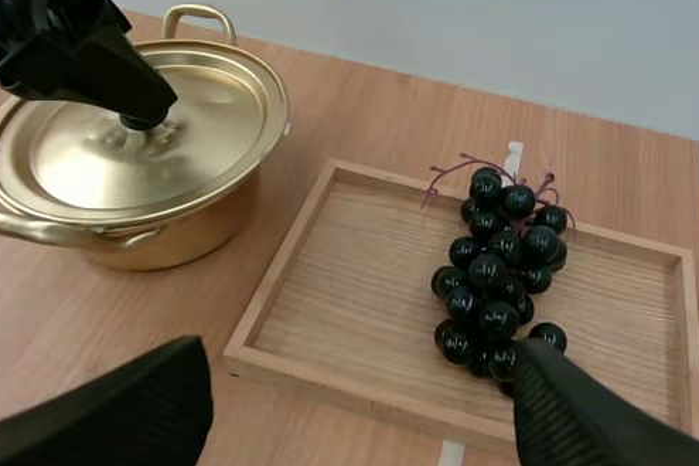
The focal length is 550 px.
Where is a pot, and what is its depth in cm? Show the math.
Position in the image: (153, 224)
Opposite edges: (2, 234), (280, 81)
Apparent size = √((280 − 2)² + (234 − 81)²) = 317 px
True size ≈ 17.4 cm
Depth = focal length × true size / apparent size = 550 × 17.4 / 317 = 30.2 cm
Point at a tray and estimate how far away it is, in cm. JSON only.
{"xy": [351, 295], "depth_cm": 34.0}
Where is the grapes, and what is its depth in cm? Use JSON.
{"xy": [500, 274], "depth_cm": 29.3}
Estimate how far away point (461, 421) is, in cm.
28.1
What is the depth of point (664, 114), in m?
0.466
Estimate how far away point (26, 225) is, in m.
0.255
